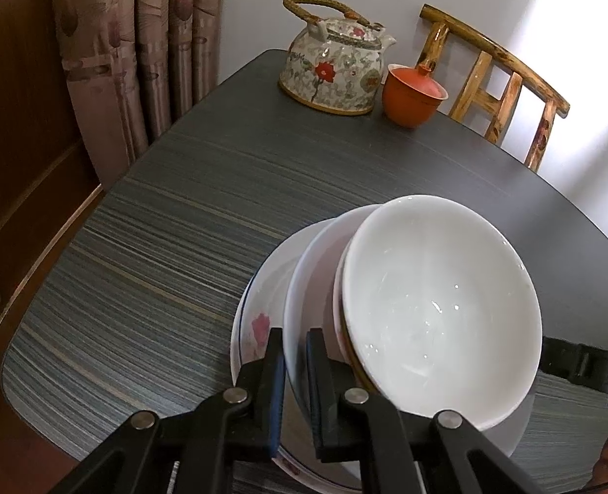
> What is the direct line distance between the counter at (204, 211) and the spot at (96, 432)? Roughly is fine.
Approximately 181 mm
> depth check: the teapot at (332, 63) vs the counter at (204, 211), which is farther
The teapot
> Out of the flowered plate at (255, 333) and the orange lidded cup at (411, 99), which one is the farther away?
The orange lidded cup
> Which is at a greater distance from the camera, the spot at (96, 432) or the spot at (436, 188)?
The spot at (436, 188)
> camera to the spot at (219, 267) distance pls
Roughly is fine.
Approximately 205 mm
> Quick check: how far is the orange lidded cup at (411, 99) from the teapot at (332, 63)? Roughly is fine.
Approximately 109 mm
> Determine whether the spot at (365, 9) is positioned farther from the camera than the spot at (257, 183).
Yes
